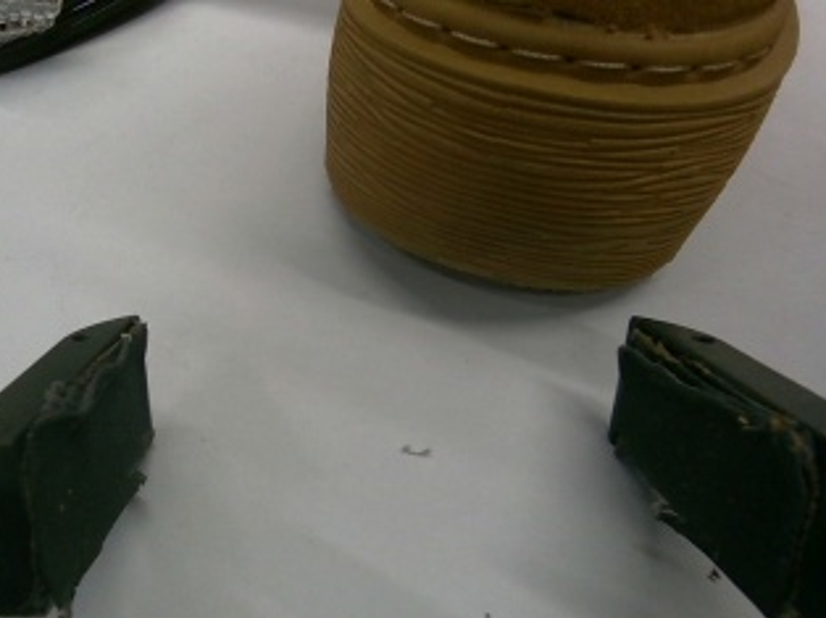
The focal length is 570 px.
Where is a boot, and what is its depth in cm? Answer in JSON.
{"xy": [548, 145], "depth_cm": 8.9}
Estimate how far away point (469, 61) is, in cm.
8.9
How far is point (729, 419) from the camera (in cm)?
6.5
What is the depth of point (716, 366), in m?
0.071
